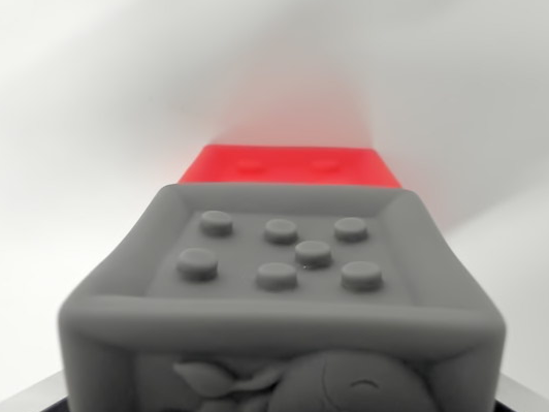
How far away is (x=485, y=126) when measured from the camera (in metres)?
0.161

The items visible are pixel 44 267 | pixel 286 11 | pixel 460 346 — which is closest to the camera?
pixel 460 346

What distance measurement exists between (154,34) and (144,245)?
0.309ft

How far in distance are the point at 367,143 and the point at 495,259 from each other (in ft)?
0.197

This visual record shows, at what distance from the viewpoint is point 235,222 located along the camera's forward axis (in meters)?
0.096

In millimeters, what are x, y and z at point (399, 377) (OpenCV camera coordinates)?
(17, 23, 69)

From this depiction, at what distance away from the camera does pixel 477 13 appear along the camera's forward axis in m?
0.151

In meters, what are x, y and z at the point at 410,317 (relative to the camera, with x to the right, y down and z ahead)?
(0.018, 0.015, 0.069)

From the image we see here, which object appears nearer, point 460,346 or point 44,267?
point 460,346

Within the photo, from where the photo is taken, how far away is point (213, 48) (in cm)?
15.8

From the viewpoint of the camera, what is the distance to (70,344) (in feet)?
0.233

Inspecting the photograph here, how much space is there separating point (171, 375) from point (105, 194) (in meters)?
0.114

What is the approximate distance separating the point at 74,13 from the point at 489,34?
0.123 meters

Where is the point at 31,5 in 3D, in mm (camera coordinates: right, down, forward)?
(-72, -59, 157)

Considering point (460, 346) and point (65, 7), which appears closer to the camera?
point (460, 346)

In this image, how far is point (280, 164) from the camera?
15.0 centimetres

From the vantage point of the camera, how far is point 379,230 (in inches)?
3.74

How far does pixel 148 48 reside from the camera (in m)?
0.159

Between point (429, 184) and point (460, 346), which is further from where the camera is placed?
point (429, 184)

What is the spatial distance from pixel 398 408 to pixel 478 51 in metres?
0.120

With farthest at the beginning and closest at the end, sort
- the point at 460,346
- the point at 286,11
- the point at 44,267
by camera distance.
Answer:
the point at 44,267 → the point at 286,11 → the point at 460,346

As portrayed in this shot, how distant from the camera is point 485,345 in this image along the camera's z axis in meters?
0.069

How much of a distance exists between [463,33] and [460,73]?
12 millimetres
